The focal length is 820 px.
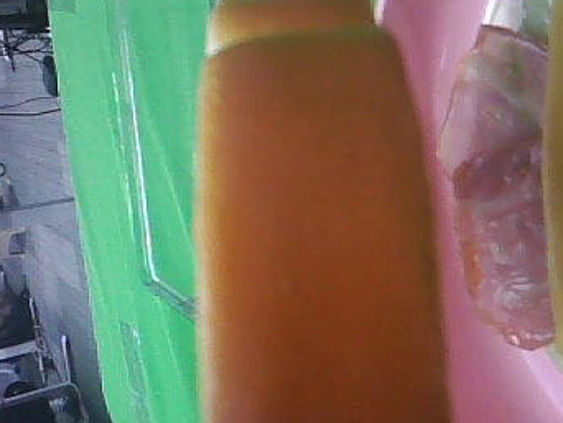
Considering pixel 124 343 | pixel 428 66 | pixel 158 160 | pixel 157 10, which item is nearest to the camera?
pixel 428 66

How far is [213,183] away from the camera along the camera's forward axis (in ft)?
0.227

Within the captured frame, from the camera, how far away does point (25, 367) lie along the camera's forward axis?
397.8cm

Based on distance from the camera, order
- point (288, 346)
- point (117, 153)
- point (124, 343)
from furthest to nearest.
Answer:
1. point (124, 343)
2. point (117, 153)
3. point (288, 346)

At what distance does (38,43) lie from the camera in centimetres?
296.7

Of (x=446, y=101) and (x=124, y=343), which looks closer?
(x=446, y=101)

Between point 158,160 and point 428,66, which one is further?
point 158,160

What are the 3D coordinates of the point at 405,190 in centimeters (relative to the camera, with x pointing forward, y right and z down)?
(6.7, 1.0, -0.2)

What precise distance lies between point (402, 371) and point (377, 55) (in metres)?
0.027

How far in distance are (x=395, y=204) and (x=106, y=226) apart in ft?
1.943

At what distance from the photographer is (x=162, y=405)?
59.3 centimetres

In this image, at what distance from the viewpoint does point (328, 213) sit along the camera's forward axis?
0.217 feet

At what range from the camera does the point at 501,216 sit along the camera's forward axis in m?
0.197

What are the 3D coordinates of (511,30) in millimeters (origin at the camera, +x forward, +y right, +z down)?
(195, 54, -43)

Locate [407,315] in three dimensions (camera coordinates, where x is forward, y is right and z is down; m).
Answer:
(0.066, 0.010, 0.008)

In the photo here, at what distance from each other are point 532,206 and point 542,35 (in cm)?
3.9

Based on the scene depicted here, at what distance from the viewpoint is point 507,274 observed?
199mm

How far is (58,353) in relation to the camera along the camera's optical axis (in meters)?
3.812

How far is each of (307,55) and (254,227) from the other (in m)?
0.016

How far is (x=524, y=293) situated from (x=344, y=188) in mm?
141

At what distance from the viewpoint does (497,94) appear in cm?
19.6

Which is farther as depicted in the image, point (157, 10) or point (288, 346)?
point (157, 10)
